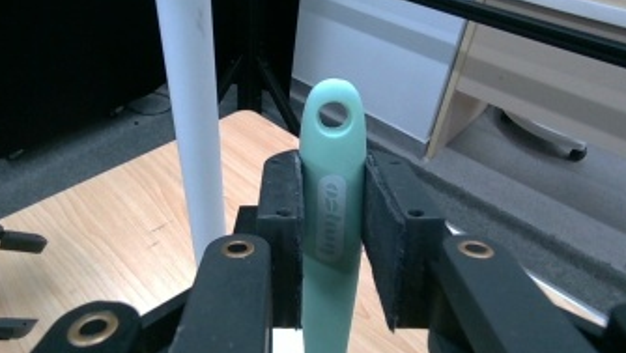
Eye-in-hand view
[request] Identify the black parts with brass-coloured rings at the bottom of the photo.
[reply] They are the jaws and linkages of a robotic gripper.
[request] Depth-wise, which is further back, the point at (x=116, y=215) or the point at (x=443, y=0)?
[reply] The point at (x=443, y=0)
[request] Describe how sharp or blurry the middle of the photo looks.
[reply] Fairly sharp, slightly soft
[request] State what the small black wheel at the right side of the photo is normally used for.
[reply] Letting furniture roll across the floor
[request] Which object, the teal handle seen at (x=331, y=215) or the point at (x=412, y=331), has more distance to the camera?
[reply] The point at (x=412, y=331)
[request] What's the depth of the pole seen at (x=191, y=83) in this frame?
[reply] 155mm
